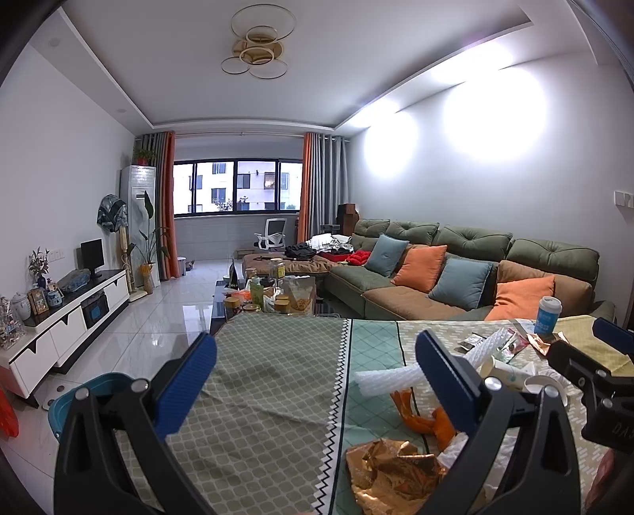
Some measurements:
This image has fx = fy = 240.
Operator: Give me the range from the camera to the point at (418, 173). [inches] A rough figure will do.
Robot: Looks like 93 inches.
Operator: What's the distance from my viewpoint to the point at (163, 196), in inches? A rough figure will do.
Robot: About 115 inches from the camera.
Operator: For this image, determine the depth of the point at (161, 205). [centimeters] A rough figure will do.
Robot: The point at (161, 205) sits about 290 centimeters away.
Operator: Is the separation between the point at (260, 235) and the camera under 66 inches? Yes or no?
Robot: No.
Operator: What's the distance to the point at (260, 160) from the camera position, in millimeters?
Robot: Approximately 4044 millimeters.
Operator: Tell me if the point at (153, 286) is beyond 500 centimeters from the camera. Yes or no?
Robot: No.
